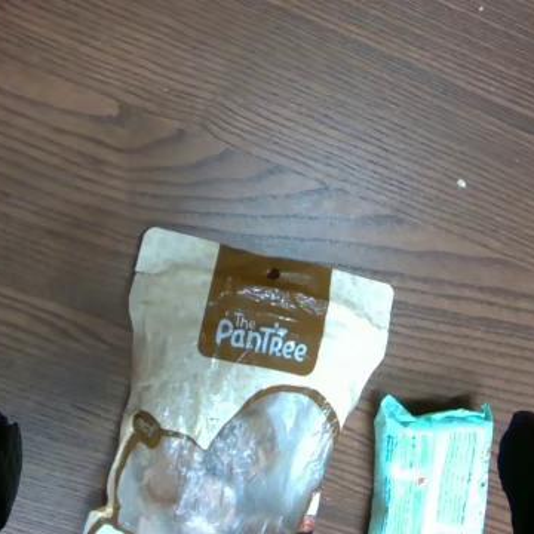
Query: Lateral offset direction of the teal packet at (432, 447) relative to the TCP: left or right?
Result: Right.
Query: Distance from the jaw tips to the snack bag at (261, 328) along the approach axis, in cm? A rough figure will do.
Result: 16 centimetres.
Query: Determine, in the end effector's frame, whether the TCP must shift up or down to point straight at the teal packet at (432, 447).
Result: Down.
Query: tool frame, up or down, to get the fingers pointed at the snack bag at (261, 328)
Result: Down.
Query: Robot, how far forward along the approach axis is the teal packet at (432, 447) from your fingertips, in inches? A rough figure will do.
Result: 6 inches.
